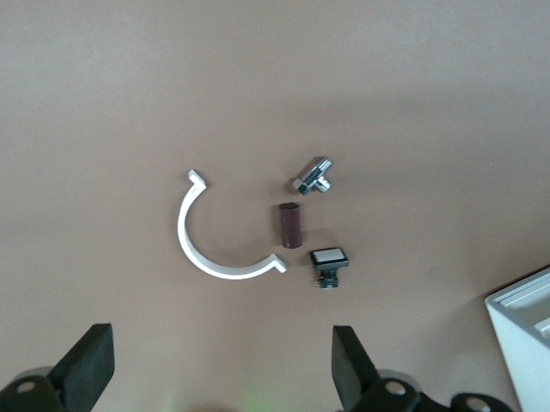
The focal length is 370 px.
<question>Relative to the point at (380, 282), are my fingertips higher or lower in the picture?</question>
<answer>Lower.</answer>
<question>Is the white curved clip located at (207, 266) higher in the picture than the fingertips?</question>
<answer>Yep.</answer>
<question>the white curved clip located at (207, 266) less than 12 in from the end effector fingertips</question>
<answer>Nope.</answer>
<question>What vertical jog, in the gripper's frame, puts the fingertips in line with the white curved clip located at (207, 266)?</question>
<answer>Down by 2.3 in.</answer>
